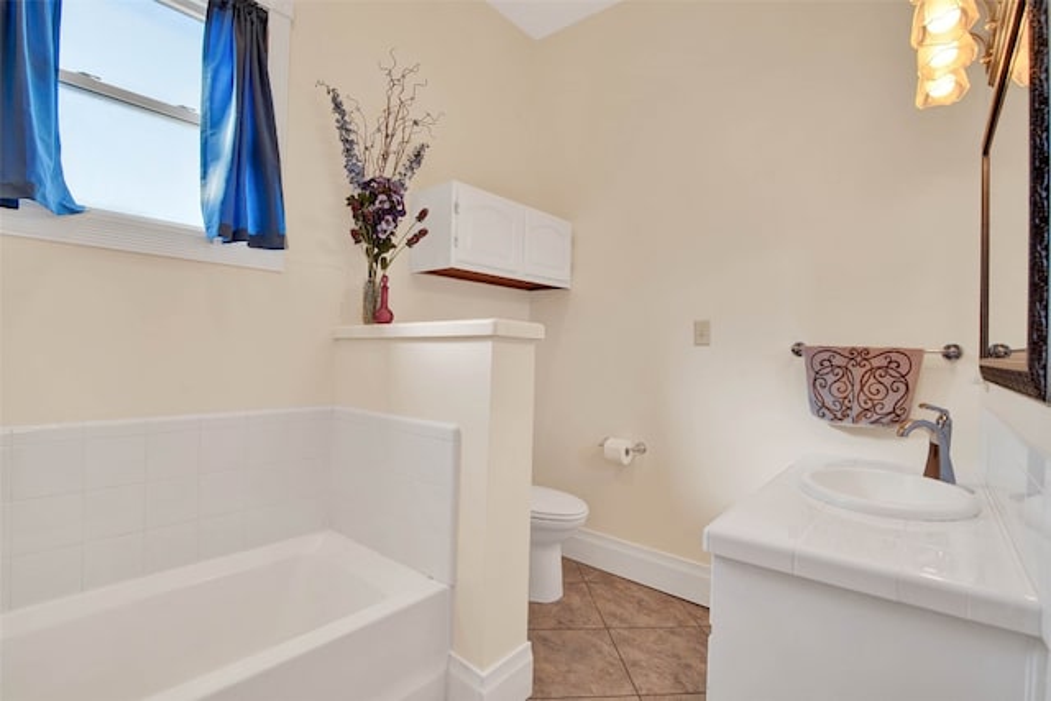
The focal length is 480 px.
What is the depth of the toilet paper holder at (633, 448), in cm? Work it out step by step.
Opposite edges: (599, 442), (647, 449)
Real size ≈ 24.0 cm
Size in the image = √((647 - 599)² + (449 - 442)²) = 49 px
Depth = focal length × real size / size in the image = 480 × 24.0 / 49 = 235.1 cm
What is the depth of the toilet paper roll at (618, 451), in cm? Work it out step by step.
Opposite edges: (602, 452), (635, 452)
Real size ≈ 16.4 cm
Size in the image = 635 - 602 = 33 px
Depth = focal length × real size / size in the image = 480 × 16.4 / 33 = 238.5 cm
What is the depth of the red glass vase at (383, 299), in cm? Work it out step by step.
Opposite edges: (383, 274), (383, 324)
Real size ≈ 20.2 cm
Size in the image = 324 - 274 = 50 px
Depth = focal length × real size / size in the image = 480 × 20.2 / 50 = 193.9 cm
